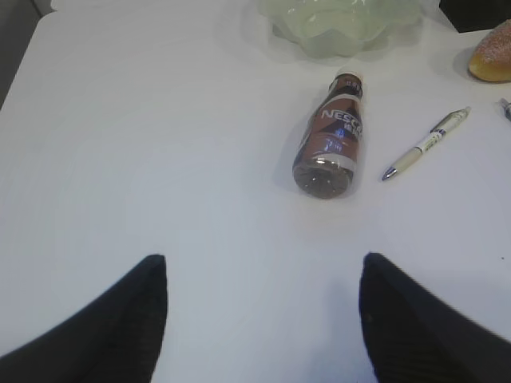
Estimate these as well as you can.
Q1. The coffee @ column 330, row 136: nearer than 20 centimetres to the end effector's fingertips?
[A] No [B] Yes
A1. A

